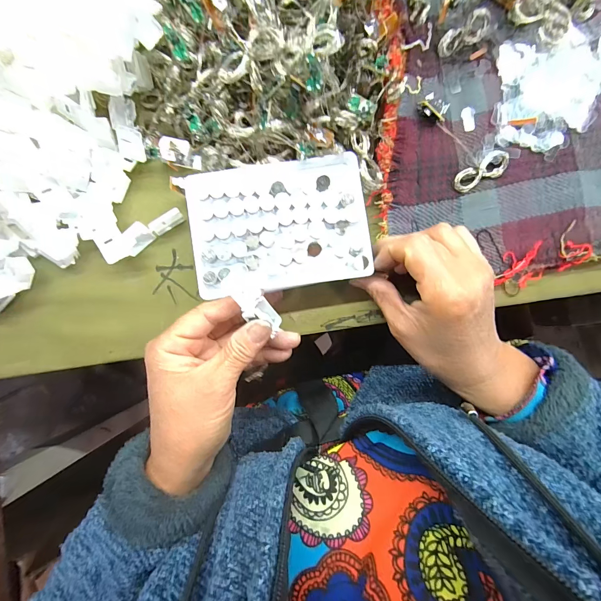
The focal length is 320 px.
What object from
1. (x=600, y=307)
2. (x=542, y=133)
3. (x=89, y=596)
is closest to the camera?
(x=89, y=596)

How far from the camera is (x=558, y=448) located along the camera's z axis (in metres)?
0.228

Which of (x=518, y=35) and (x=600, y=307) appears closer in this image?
(x=518, y=35)

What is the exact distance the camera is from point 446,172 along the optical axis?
25.5cm

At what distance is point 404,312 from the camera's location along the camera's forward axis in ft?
0.768

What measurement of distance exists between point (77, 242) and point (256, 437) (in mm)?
242

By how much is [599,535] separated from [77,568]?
30.7cm

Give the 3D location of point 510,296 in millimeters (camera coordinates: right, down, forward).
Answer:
(177, -4, 272)

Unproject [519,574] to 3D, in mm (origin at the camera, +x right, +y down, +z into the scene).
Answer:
(76, 95, 113)

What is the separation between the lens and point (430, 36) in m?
0.243

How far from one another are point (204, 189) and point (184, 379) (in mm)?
138

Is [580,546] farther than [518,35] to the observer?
No

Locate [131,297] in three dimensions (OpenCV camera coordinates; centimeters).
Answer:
(-14.2, -0.3, 27.3)

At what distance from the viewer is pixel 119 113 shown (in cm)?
26.5

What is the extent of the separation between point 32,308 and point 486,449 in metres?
0.354

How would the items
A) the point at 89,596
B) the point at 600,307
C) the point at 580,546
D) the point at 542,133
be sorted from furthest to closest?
the point at 600,307 → the point at 542,133 → the point at 89,596 → the point at 580,546

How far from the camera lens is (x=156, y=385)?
0.214m

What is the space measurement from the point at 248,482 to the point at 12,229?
26.3cm

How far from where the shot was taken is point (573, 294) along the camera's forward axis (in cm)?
27.1

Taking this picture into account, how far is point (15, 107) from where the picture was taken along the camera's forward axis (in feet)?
0.759

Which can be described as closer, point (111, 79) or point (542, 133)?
point (111, 79)

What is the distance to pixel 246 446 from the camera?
1.100 feet

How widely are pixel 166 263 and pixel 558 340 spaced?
1.167 metres
